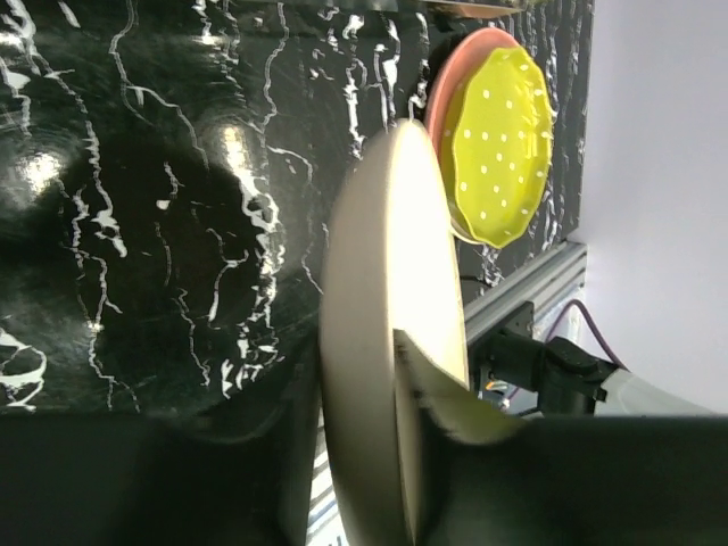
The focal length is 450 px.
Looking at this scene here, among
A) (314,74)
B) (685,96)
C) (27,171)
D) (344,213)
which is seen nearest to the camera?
(344,213)

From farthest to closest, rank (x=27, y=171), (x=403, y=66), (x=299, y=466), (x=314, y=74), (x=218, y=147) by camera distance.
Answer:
(x=403, y=66) > (x=314, y=74) > (x=218, y=147) > (x=27, y=171) > (x=299, y=466)

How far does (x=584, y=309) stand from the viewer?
0.757 meters

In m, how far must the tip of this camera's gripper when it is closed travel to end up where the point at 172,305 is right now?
0.163

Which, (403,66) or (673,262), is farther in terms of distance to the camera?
(673,262)

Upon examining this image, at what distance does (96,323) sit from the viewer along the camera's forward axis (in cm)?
23.7

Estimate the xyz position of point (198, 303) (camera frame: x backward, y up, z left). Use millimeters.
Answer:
(-277, -16, 105)

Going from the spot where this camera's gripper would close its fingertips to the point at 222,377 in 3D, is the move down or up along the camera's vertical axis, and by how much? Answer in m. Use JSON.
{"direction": "down", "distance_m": 0.049}

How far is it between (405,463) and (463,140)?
1.197 feet

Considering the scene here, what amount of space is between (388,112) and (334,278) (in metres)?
0.286

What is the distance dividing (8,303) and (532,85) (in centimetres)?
48.2

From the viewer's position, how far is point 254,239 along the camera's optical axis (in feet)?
0.974

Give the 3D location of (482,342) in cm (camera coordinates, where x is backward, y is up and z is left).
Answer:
(-54.0, -8.0, -14.3)

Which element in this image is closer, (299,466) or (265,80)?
(299,466)

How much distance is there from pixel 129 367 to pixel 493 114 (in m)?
0.385

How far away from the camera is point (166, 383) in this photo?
0.897ft

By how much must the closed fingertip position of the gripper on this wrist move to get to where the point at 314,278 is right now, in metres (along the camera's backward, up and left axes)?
(-0.191, 0.019, 0.037)

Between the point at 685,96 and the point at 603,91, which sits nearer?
the point at 685,96

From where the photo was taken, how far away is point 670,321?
2.305 feet

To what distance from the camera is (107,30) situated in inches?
8.45

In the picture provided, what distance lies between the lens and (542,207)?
1.984 ft

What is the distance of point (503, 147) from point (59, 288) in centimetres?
41.1

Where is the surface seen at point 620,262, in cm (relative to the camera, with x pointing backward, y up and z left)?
(-71.8, 2.5, -41.5)

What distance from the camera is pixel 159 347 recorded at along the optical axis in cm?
26.6

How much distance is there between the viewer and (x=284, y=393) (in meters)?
0.086

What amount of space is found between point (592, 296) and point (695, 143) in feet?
0.940

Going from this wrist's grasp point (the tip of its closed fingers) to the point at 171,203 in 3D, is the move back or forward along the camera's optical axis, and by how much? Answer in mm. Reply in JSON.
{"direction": "forward", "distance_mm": 104}
